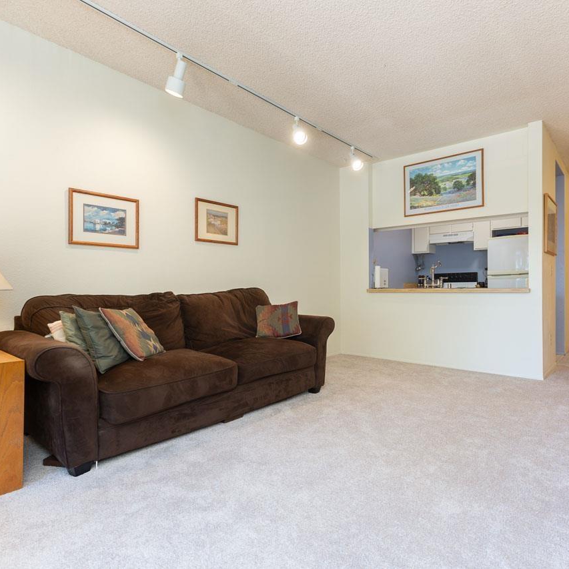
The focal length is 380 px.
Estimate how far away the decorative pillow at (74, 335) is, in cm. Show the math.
Opposite edges: (60, 311), (89, 354)
Physical size ~ 29.8 cm
Size in the image = sqrt((89 - 60)**2 + (354 - 311)**2) = 52 px
Depth = focal length * physical size / size in the image = 380 * 29.8 / 52 = 217.8 cm
